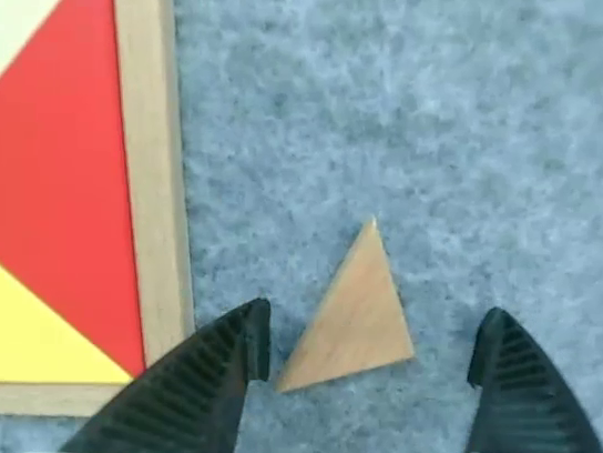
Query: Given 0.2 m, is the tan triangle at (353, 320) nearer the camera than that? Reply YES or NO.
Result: YES
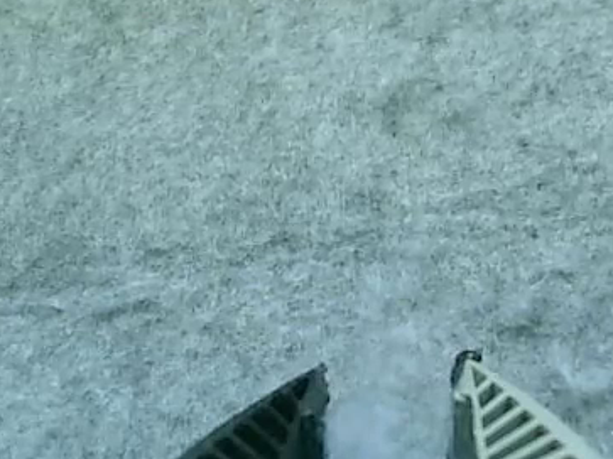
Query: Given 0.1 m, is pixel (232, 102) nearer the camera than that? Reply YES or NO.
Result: NO
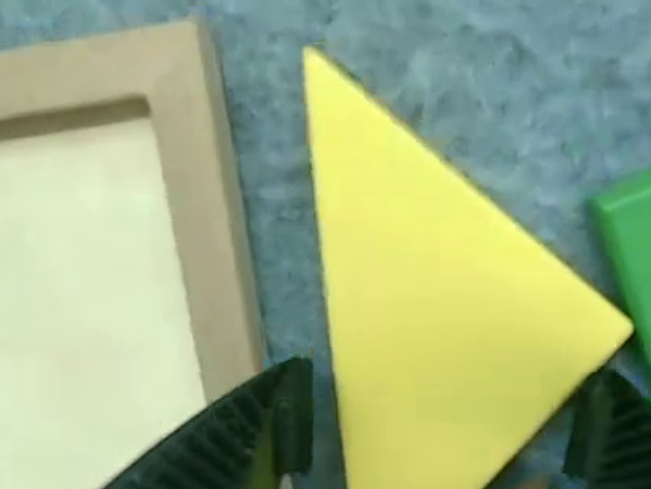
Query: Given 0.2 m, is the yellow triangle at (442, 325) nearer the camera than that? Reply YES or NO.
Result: YES
